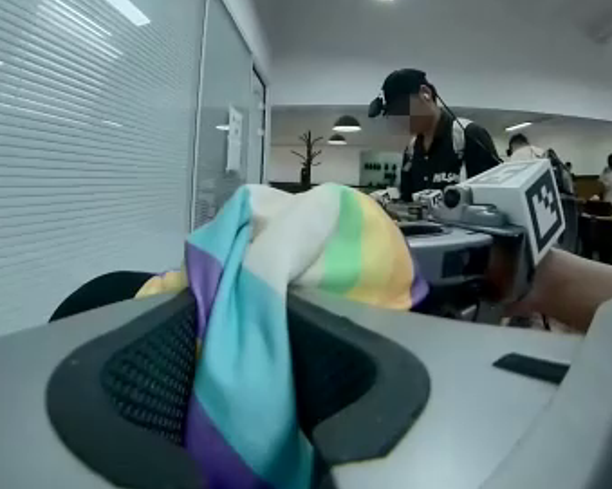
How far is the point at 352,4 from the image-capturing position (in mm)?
2570

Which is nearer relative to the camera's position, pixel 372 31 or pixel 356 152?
pixel 372 31

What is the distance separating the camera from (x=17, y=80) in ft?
0.90

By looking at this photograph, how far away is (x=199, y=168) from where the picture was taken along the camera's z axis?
126.9 centimetres

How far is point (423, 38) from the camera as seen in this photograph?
107.34 inches

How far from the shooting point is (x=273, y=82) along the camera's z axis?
2.89 metres

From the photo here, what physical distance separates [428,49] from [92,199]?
374.9cm

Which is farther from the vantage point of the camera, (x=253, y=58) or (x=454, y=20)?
(x=454, y=20)

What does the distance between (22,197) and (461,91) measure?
3970mm

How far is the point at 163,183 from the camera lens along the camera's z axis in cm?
96.3

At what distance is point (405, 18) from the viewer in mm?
2637

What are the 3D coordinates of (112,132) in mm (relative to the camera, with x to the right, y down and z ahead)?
(-560, -305, 615)

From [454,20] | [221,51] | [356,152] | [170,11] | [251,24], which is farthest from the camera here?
[356,152]

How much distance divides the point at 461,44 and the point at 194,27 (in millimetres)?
3390

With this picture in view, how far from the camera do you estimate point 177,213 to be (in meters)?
1.12

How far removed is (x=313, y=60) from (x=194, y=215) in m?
2.64

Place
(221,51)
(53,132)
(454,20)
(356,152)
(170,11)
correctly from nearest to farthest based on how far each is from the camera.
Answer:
1. (53,132)
2. (170,11)
3. (221,51)
4. (454,20)
5. (356,152)

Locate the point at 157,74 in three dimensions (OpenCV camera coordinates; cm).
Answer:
(-52.7, -60.8, 75.9)

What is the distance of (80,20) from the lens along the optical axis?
14.21 inches

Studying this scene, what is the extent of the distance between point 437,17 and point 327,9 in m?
1.41

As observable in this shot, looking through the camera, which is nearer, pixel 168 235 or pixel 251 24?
pixel 168 235

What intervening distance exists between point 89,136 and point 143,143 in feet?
0.86

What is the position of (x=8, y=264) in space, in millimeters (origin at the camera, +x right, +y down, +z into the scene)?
(-603, 99, 377)
